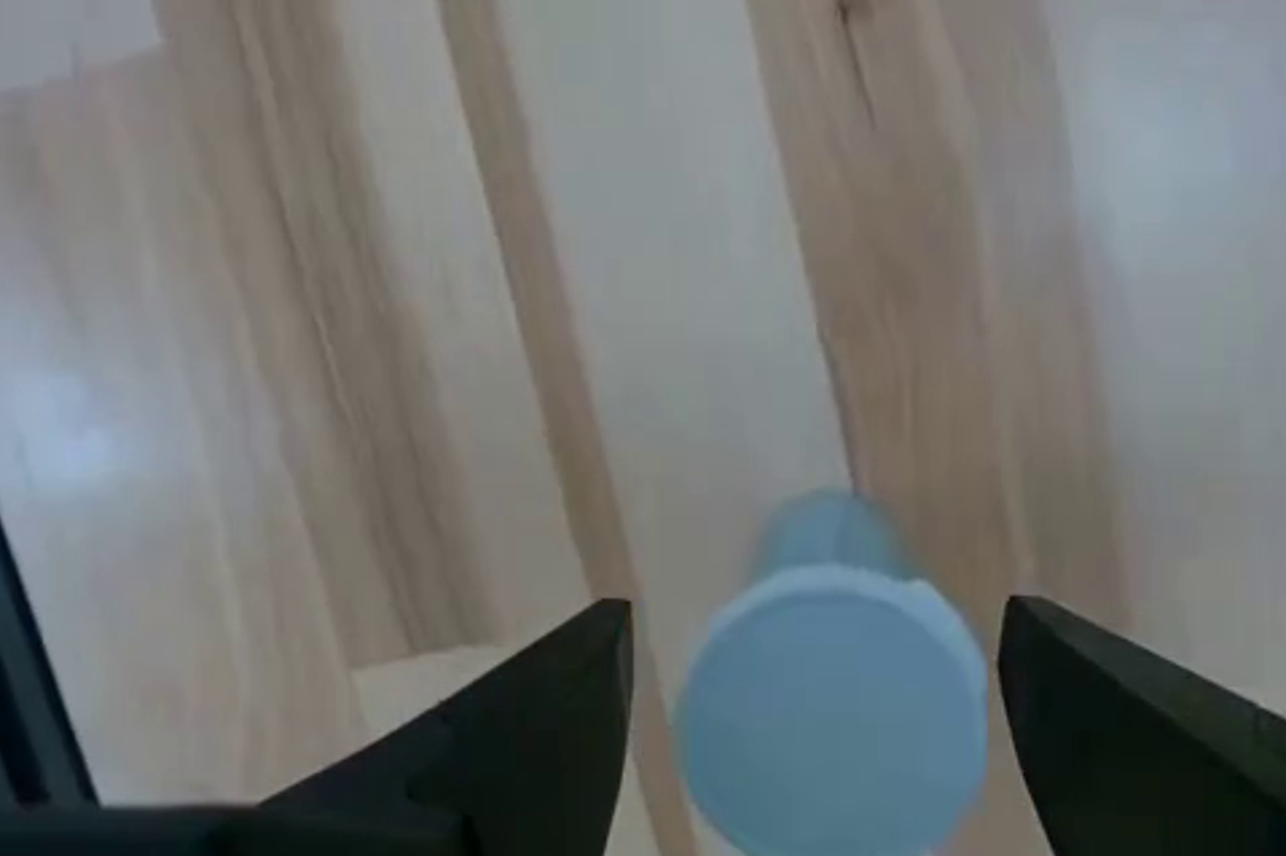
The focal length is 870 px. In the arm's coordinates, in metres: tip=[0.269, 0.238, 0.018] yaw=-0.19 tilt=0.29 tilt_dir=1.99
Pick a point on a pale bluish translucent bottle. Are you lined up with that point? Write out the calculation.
Pale bluish translucent bottle: pixel (830, 712)
Spot straight below the gripper: (822, 645)
Error right in the image ≈ 0.003 m
Error up in the image ≈ 0.006 m (as if seen from straight overhead; perspective puts the point's pixel below the landing spot)
Image right, in the arm's axes = (cos(yaw), sin(yaw)) = (cos(-0.19), sin(-0.19)) = (0.982, -0.189)
Image up, in the arm's axes = (-sin(yaw), cos(yaw)) = (0.189, 0.982)
Move = error right · image right + error up · image up = 0.003 · (0.982, -0.189) + 0.006 · (0.189, 0.982) = (0.004, 0.005) m
New position = tip + move = (0.269, 0.238) + (0.004, 0.005) = (0.273, 0.243) m
Distance to move = √(0.004² + 0.005²) = 0.006 m
Lined up (within 0.02 m)? 0.006 < 0.02, so yes
